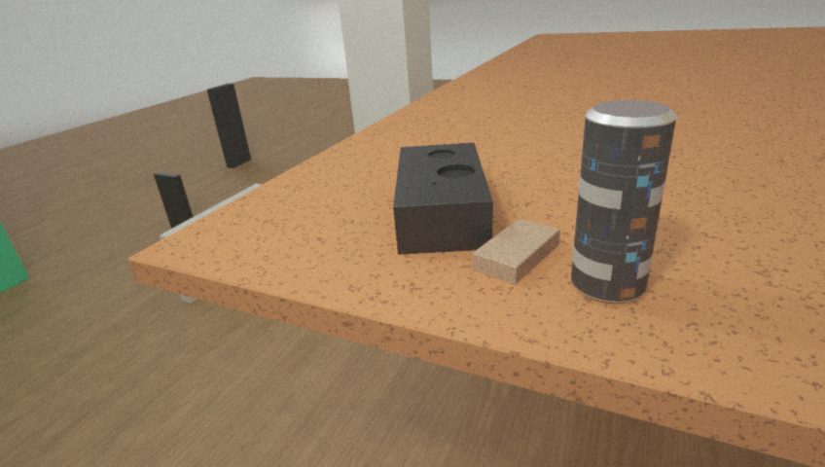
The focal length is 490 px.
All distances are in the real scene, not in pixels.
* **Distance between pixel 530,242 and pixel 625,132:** 13 cm
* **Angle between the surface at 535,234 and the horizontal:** 0 deg
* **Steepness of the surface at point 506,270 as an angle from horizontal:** 89 deg
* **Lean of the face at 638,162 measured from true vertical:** 0 deg
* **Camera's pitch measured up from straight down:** 63 deg
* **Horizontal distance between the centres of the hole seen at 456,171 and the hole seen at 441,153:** 6 cm
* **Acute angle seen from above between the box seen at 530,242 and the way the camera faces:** 42 deg
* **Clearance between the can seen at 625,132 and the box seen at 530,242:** 3 cm
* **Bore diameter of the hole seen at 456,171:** 4 cm
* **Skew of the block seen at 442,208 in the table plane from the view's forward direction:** 3 deg
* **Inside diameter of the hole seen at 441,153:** 3 cm
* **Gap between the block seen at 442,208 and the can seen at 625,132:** 7 cm
